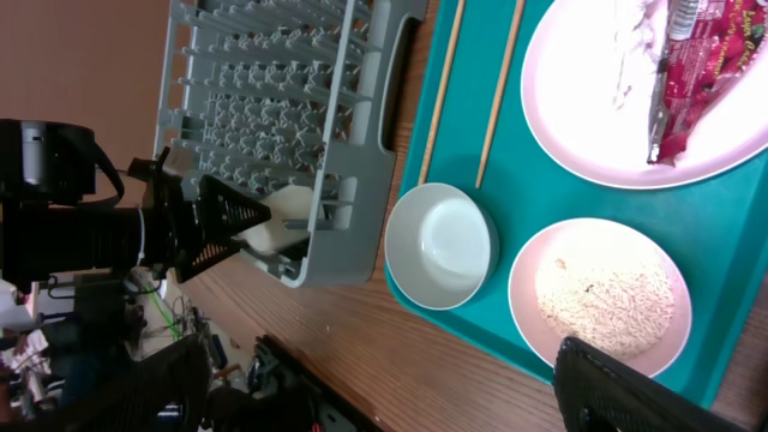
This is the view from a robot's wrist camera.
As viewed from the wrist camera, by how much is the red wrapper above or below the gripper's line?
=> up: 3.0 in
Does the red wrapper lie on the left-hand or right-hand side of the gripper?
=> right
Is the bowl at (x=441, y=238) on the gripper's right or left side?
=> right
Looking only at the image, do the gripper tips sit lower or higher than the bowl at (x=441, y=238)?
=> lower
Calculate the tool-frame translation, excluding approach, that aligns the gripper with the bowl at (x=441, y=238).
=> right: 2.4 in, then down: 4.9 in
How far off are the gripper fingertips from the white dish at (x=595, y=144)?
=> 11.8 in
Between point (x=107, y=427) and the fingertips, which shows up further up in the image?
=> the fingertips
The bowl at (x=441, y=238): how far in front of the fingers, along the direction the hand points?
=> 11.7 in
